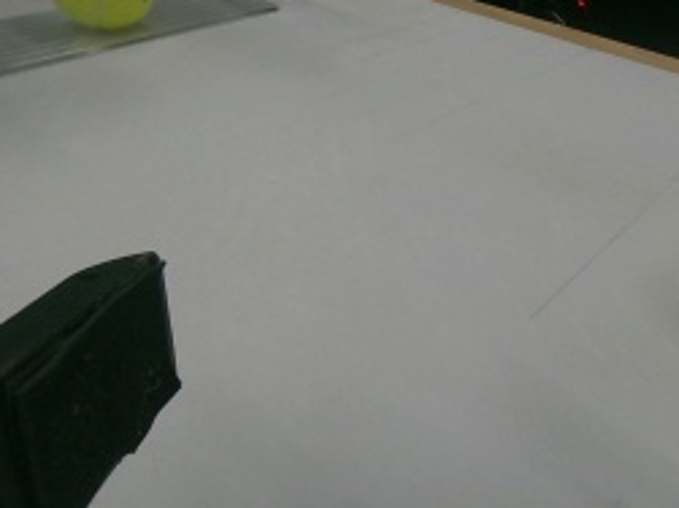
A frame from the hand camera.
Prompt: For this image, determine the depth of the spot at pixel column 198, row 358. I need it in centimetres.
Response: 18.4 centimetres

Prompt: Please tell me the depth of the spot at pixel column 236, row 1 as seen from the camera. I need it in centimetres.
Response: 43.7 centimetres

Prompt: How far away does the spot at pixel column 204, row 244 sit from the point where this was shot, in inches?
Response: 9.0 inches

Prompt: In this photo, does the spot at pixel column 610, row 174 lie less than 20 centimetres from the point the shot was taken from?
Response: no

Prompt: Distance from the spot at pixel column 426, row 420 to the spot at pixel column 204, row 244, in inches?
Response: 4.4 inches

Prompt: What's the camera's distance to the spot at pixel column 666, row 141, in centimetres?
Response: 29.9 centimetres

